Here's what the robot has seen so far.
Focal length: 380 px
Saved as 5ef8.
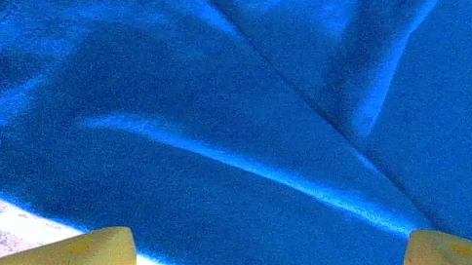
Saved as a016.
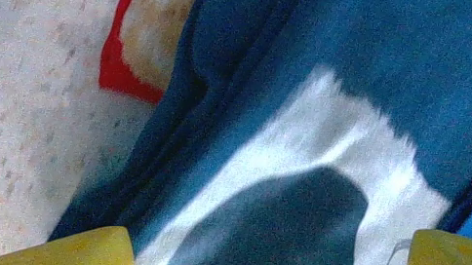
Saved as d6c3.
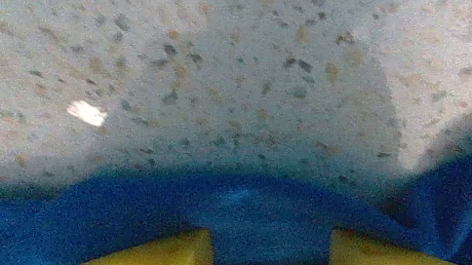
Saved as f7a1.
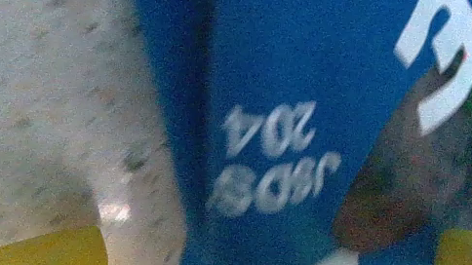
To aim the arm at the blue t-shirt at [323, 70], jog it 0.9 centimeters right and 4.8 centimeters up.
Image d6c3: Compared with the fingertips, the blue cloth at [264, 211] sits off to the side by 0.1 centimeters left.
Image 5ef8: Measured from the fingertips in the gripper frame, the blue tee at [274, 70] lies 0.2 centimeters right, 1.2 centimeters up and 8.9 centimeters forward.
